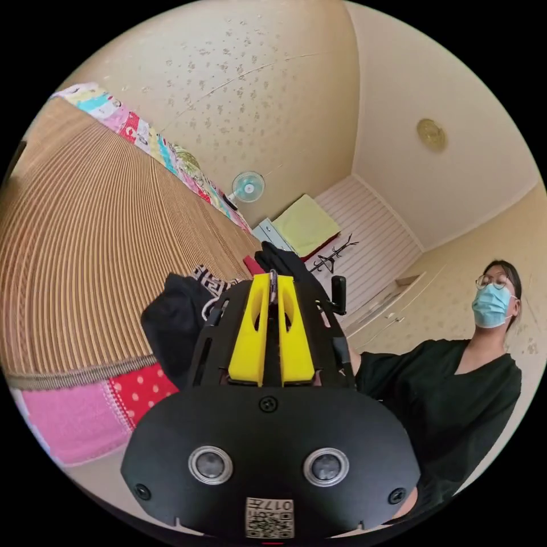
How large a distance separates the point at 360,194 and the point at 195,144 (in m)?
3.088

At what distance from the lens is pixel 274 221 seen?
2.752 metres

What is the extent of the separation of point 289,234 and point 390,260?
193.8cm

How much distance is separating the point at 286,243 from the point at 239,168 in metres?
1.354

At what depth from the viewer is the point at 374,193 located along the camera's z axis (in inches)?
106.72

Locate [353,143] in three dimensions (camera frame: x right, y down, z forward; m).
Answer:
(1.396, -2.458, 2.074)

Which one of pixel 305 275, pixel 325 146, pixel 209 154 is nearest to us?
pixel 305 275

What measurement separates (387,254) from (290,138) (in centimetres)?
252.0

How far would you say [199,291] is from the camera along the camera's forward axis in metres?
0.274

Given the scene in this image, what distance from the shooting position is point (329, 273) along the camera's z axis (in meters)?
2.706

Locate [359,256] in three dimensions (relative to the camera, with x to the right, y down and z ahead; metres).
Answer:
(1.513, -0.418, 2.666)

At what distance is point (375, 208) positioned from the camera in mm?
2694

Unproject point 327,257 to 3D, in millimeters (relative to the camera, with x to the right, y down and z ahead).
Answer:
(893, -391, 2685)

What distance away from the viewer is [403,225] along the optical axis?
2.516m

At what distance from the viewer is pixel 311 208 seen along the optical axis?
2.602 meters

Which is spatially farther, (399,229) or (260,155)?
(399,229)

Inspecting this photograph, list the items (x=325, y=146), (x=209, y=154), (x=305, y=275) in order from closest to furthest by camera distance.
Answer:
(x=305, y=275) < (x=209, y=154) < (x=325, y=146)

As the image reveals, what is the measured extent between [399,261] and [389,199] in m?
1.258

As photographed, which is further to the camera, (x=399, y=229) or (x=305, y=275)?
(x=399, y=229)

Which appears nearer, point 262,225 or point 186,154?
point 186,154

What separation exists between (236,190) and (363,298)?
8.503 ft

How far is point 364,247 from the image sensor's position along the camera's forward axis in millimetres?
2669

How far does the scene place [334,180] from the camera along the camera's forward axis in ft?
9.203
